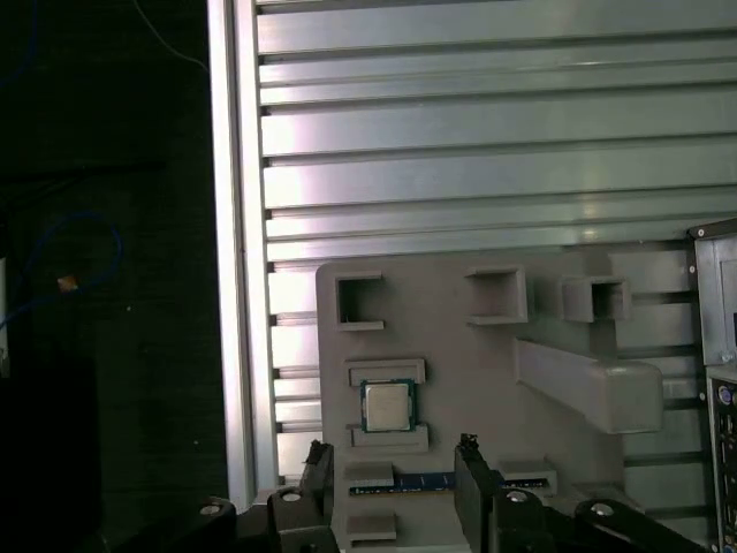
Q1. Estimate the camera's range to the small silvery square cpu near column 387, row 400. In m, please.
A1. Close to 0.319 m.

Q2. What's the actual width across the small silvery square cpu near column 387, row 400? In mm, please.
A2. About 36 mm.

